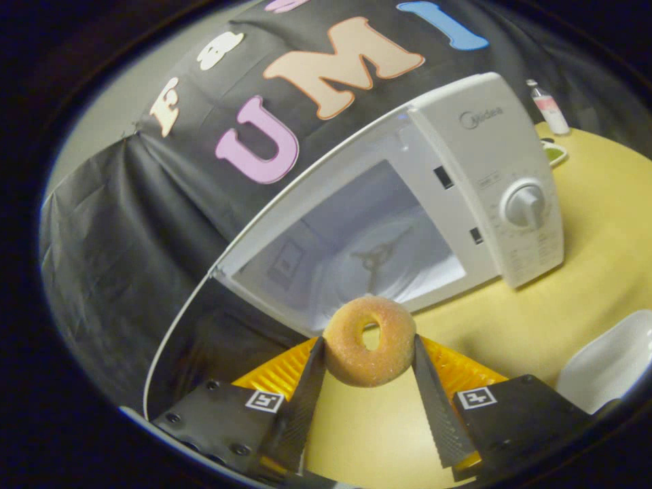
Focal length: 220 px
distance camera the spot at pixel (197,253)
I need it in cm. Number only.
88.9
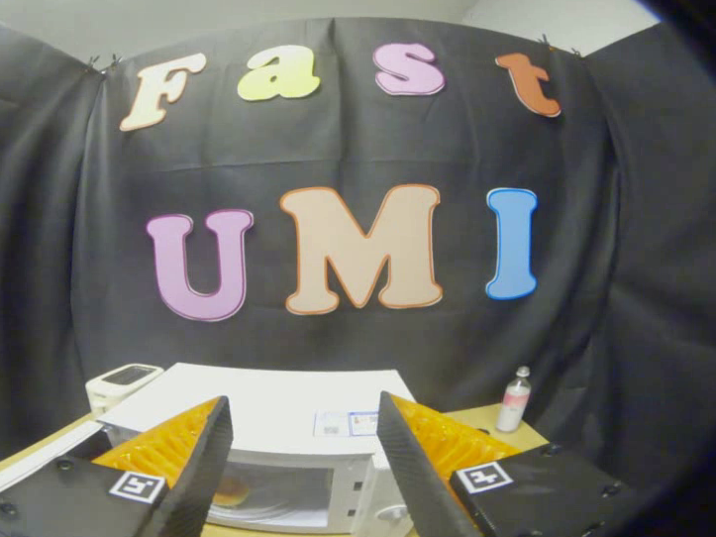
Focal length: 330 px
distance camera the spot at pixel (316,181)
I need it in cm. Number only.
70.9
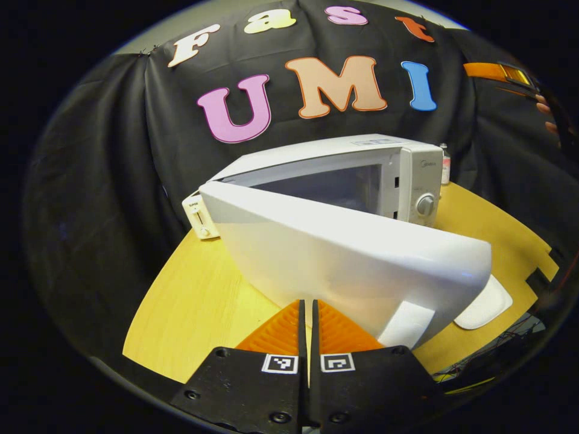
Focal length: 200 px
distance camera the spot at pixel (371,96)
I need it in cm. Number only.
56.4
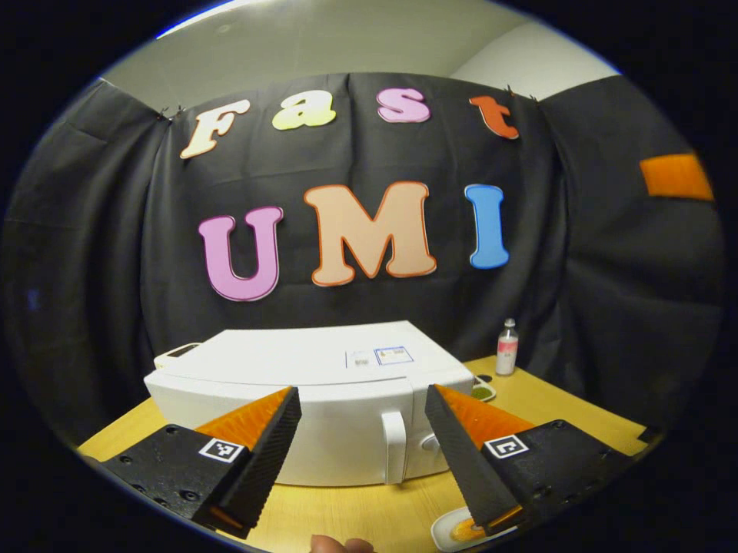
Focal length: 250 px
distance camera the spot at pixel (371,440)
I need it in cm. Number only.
20.7
